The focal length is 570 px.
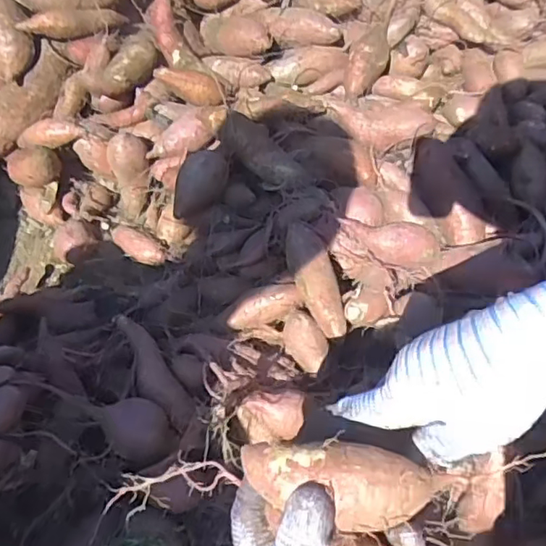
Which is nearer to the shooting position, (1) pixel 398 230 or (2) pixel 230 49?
(1) pixel 398 230

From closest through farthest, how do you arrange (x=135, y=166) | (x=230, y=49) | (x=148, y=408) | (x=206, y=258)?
(x=148, y=408) → (x=206, y=258) → (x=135, y=166) → (x=230, y=49)

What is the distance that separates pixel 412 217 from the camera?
0.61 m

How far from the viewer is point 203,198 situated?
0.63 metres

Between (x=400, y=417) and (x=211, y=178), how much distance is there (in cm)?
38.1

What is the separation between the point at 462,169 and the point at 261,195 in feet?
0.76

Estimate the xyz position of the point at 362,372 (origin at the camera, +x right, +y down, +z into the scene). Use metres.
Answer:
(0.082, 0.090, 0.527)

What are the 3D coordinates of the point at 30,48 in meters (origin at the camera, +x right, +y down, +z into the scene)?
(-0.296, -0.275, 0.692)

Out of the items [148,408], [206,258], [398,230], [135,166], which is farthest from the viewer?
[135,166]

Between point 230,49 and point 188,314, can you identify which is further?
point 230,49

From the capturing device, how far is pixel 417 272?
1.963ft

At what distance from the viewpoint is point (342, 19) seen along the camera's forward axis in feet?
2.69

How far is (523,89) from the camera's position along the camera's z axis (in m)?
0.83

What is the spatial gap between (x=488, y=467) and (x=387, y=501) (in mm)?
62

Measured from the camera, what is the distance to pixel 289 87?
2.673 ft

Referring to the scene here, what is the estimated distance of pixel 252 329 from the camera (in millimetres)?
596

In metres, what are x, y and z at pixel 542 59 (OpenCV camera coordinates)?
(0.403, -0.318, 0.834)

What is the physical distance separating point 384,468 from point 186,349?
316 mm

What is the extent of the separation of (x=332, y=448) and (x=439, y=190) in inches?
16.98

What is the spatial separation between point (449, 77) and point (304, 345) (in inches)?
21.99

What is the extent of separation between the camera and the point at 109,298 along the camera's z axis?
0.62 m

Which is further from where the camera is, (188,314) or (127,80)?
(127,80)

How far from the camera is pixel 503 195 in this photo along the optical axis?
646mm
